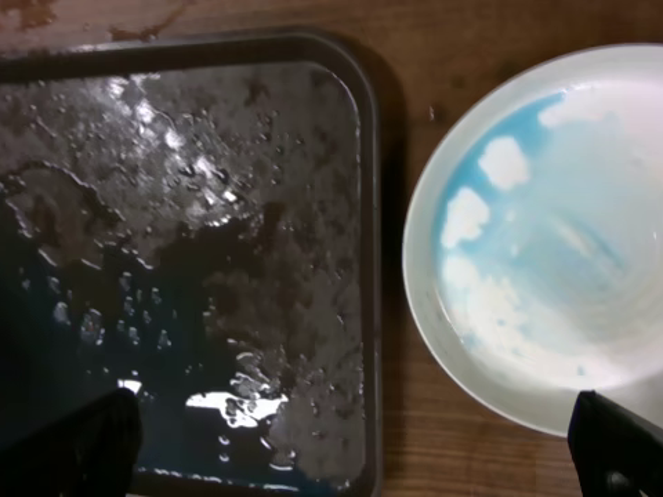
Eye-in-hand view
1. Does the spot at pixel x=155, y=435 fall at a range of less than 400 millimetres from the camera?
Yes.
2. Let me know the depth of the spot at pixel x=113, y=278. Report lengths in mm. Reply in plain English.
The range from the camera to the spot at pixel x=113, y=278 is 300 millimetres.
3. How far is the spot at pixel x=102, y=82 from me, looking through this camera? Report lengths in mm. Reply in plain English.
The distance from the camera to the spot at pixel x=102, y=82 is 275 millimetres.
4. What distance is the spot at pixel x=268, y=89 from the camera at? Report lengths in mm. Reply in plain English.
From the viewpoint of this photo, the spot at pixel x=268, y=89 is 251 millimetres away.
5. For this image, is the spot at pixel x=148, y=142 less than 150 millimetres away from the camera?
No.
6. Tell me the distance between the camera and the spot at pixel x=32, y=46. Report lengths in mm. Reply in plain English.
The spot at pixel x=32, y=46 is at a depth of 284 millimetres.
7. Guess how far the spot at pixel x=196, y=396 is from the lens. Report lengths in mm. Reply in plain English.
The depth of the spot at pixel x=196, y=396 is 302 millimetres.
